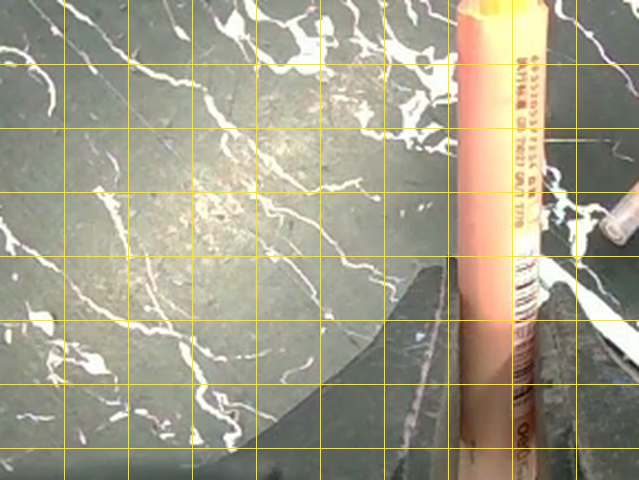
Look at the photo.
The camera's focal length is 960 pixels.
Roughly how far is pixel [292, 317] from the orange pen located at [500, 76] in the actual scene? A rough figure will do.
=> It comes to 10 inches.
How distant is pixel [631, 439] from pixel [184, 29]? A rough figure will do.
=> It comes to 12 inches.
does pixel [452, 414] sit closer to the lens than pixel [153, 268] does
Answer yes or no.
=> yes
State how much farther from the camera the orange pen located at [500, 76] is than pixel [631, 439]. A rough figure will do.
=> Roughly 1 inch.
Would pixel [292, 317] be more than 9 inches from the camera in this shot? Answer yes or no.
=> yes
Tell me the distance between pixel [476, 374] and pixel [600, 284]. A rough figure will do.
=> That's roughly 11 inches.
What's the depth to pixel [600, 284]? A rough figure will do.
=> 15 inches.
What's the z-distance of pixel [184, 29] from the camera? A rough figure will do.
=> Estimated at 14 inches.
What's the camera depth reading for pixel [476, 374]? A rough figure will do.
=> It's roughly 5 inches from the lens.
